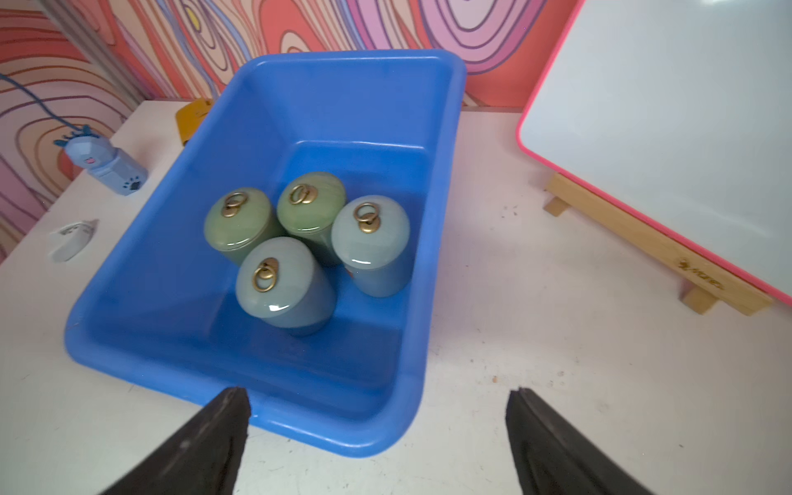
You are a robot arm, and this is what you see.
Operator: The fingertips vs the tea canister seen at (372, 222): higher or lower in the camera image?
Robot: Lower
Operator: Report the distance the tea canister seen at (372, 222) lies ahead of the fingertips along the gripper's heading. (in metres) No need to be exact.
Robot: Around 0.19 metres
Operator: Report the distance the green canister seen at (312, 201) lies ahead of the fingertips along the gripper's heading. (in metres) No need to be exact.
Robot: Around 0.22 metres
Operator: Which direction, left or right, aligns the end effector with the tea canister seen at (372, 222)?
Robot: Left
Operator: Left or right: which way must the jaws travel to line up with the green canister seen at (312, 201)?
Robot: Left
